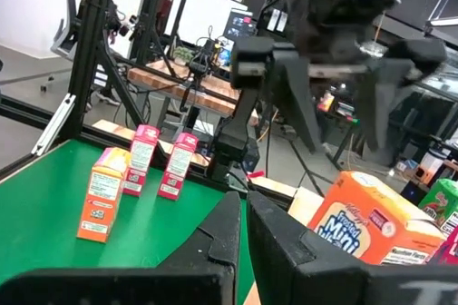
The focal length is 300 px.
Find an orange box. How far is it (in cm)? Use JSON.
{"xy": [110, 169], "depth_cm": 39.3}
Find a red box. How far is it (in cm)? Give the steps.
Location: (187, 142)
Edge pixels: (167, 198), (189, 133)
Apparent size = √((189 - 167)² + (198 - 133)²) = 69 px
True size ≈ 13.9 cm
Distance = focal length × true size / apparent size = 300 × 13.9 / 69 = 60.4 cm
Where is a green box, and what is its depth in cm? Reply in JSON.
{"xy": [451, 201], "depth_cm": 32.4}
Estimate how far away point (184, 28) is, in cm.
333.8
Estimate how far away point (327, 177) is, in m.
3.745
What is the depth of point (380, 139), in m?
0.237
